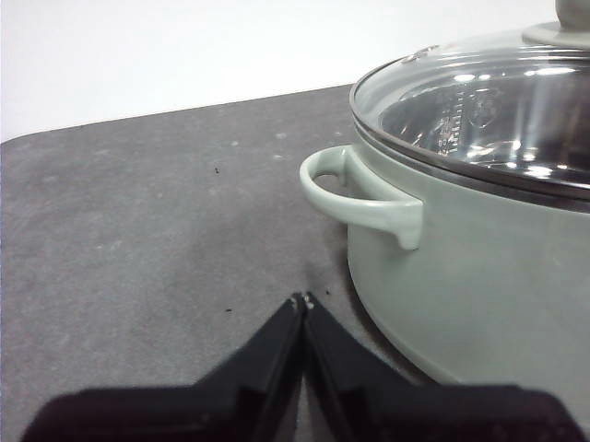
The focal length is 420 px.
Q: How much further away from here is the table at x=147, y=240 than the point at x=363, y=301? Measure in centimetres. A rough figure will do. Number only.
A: 14
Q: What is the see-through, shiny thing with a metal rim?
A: A glass lid
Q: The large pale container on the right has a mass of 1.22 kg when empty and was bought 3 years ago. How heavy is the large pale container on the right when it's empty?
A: It has a mass of 1.22 kg when empty.
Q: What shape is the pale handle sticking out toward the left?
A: The handle is a curved loop, roughly like a letter D.
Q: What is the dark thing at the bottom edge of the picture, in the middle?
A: The gripper's black jaws
